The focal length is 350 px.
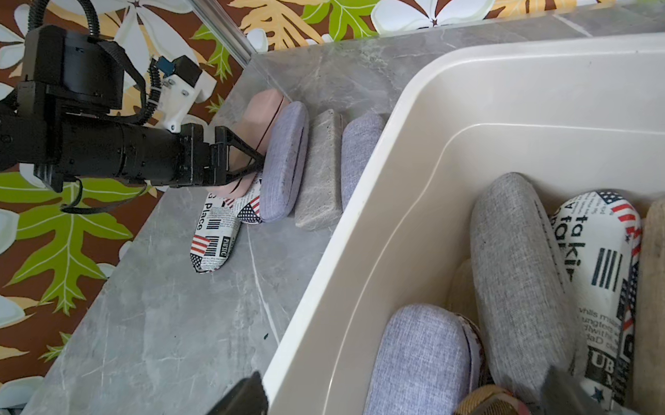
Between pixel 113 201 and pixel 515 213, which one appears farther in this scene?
pixel 113 201

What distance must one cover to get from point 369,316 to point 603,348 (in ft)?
0.43

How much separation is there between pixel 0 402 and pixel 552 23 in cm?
96.0

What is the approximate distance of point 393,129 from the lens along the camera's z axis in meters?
0.21

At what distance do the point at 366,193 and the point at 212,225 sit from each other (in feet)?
1.23

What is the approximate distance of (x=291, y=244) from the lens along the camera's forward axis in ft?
1.54

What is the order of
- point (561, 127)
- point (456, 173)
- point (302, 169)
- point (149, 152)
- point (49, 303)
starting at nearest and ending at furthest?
point (561, 127), point (456, 173), point (149, 152), point (302, 169), point (49, 303)

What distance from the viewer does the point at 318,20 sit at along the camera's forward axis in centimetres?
67.3

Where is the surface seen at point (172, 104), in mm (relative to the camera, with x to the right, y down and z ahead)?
(-187, -116, 458)

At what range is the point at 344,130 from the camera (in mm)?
479

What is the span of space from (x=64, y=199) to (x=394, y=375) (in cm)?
66.4

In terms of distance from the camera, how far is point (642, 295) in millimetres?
172

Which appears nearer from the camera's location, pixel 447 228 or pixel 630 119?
pixel 630 119

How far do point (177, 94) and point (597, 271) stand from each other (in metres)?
0.46

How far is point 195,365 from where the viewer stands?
0.46m

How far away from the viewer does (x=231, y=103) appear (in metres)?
0.75

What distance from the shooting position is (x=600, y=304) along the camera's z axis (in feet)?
0.58

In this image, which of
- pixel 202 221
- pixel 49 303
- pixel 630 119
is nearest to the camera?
pixel 630 119

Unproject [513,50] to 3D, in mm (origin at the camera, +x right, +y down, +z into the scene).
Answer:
(107, -87, 188)

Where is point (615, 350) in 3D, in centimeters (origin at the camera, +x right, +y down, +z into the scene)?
(15.7, 7.4, 16.9)

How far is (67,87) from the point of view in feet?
1.20

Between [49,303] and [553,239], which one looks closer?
[553,239]

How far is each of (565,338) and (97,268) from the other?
2.516 feet
